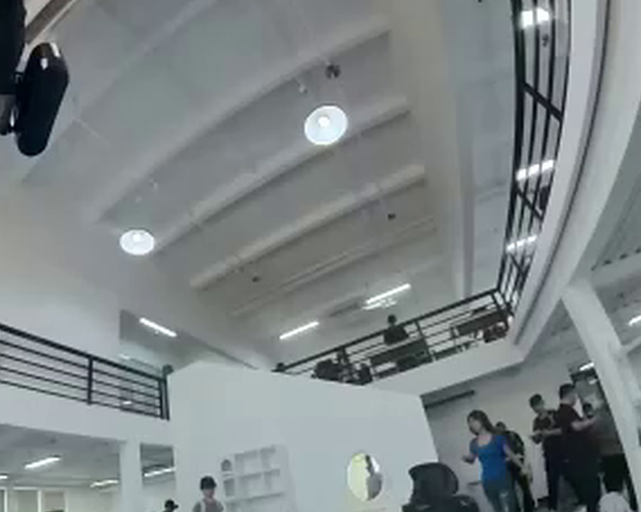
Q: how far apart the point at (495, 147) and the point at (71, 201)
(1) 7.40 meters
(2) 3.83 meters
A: 1
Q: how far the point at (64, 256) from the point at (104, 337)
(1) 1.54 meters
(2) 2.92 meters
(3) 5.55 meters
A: 1
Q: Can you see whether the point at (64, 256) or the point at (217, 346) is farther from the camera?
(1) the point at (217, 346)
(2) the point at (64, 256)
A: 1
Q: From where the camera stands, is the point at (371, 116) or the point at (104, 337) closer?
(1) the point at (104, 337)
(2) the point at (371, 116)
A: 1
